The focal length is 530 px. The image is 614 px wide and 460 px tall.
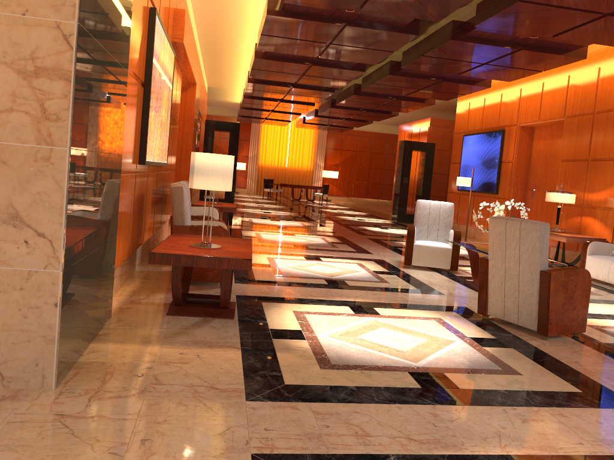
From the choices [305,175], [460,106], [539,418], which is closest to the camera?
[539,418]

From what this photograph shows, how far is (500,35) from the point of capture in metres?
7.47

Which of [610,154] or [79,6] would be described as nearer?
[79,6]

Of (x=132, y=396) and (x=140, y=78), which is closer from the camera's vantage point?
(x=132, y=396)

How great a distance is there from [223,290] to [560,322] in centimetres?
275

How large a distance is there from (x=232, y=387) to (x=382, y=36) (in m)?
6.19

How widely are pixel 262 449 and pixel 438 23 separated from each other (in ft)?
29.7

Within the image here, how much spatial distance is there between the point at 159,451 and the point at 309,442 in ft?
2.09

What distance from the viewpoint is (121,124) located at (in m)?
3.73

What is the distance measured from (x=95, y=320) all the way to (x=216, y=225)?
1.96 metres

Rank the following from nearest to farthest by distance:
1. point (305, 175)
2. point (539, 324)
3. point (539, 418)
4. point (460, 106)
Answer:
point (539, 418) < point (539, 324) < point (460, 106) < point (305, 175)

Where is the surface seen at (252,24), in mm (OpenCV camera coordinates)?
(-1137, -3816, 11013)

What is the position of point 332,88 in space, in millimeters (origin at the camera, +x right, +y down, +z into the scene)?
(633, -2994, 13197)

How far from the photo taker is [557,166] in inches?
414

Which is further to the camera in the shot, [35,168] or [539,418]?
[539,418]

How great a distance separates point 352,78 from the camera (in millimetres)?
11099

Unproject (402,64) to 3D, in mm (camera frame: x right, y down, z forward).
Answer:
(1732, -2623, 9683)

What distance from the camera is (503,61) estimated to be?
8.55 m

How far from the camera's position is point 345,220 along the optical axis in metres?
15.2

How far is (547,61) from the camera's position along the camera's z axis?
8.34m

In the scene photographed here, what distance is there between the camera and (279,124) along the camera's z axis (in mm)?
23038

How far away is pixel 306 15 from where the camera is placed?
7262 millimetres

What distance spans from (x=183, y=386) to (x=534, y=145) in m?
10.4
